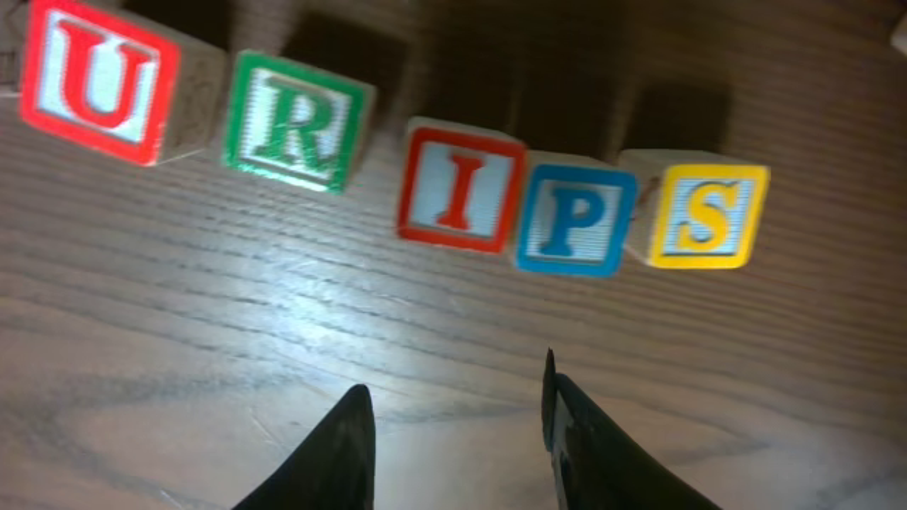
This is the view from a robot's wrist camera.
The cube @ (301, 108) sits 7.8 centimeters from the gripper's fingertips.
